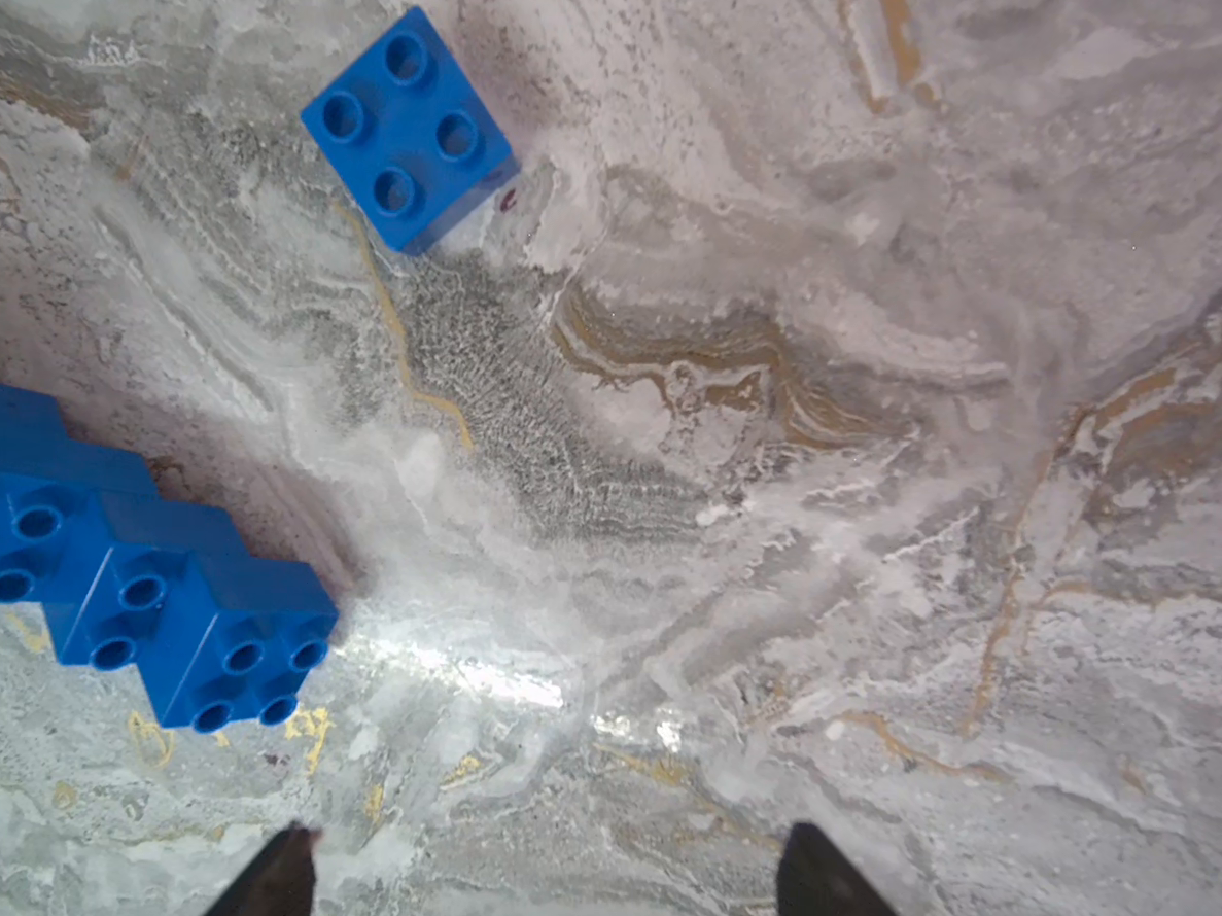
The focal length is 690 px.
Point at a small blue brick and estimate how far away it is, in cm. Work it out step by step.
Position in the image: (400, 122)
Edge pixels: (343, 181), (474, 90)
Size in pixels = sqrt((474 - 343)**2 + (181 - 90)**2) = 160 px
Actual size ~ 3.2 cm
Distance from the camera = focal length * actual size / size in pixels = 690 * 3.2 / 160 = 13.8 cm
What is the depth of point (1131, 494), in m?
0.163
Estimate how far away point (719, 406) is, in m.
0.166
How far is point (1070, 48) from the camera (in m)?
0.145
